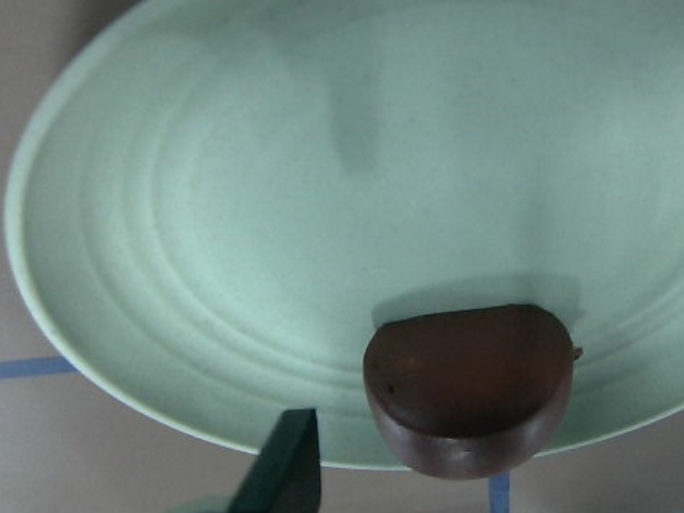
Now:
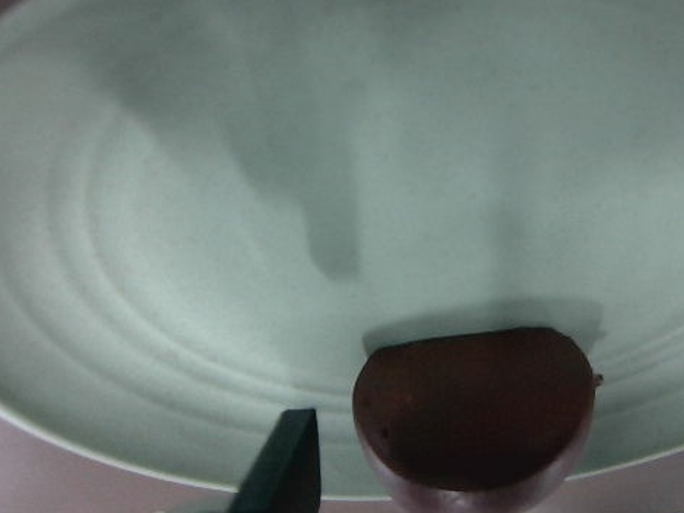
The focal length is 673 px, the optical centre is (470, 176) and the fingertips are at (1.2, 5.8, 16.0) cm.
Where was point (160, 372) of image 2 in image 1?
[198, 339]
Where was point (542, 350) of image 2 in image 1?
[528, 323]
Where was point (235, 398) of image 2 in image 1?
[259, 369]
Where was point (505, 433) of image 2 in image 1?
[495, 390]
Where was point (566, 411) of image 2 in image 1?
[549, 373]
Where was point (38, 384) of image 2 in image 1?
[100, 336]
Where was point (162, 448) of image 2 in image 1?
[197, 408]
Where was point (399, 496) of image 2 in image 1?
[404, 450]
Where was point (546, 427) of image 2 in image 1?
[531, 388]
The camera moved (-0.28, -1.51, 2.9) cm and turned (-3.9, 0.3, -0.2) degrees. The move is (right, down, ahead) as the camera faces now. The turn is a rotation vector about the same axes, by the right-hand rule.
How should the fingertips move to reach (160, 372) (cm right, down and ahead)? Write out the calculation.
In image 1: (198, 339)
Lens distortion: small
Corrected for the turn = (198, 339) rotated by (3.9, -0.3, 0.2) degrees = (197, 291)
Shift in y = 291 − 372 = -81 px
Pixels from centre = 291 − 176 = 115 px
Depth = (focal length × move down − pixels from centre × move ahead) / shift = (673 × (-1.51) − 115 × 2.9) / (-81) = (-1016.23 − 333.5) / (-81) = -1349.73 / (-81) = 16.7 cm
Right of the camera = (x − centre x) × depth / focal length = (160 − 470) × 16.7 / 673 = -7.7 cm
Down from the camera = (y − centre y) × depth / focal length = (372 − 176) × 16.7 / 673 = 4.9 cm
Offset = (right, down, depth) − fingertips = (-7.7, 4.9, 16.7) − (1.2, 5.8, 16.0) = (-8.9, -0.9, 0.7) cm
Between the fingers? no
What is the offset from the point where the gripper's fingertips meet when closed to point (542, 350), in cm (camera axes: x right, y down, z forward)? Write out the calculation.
In image 1: (528, 323)
Lens distortion: small
Corrected for the turn = (528, 323) rotated by (3.9, -0.3, 0.2) degrees = (523, 276)
Shift in y = 276 − 350 = -74 px
Pixels from centre = 276 − 176 = 100 px
Depth = (focal length × move down − pixels from centre × move ahead) / shift = (673 × (-1.51) − 100 × 2.9) / (-74) = (-1016.23 − 290) / (-74) = -1306.23 / (-74) = 17.7 cm
Right of the camera = (x − centre x) × depth / focal length = (542 − 470) × 17.7 / 673 = 1.9 cm
Down from the camera = (y − centre y) × depth / focal length = (350 − 176) × 17.7 / 673 = 4.6 cm
Offset = (right, down, depth) − fingertips = (1.9, 4.6, 17.7) − (1.2, 5.8, 16.0) = (0.7, -1.2, 1.7) cm
Between the fingers? no
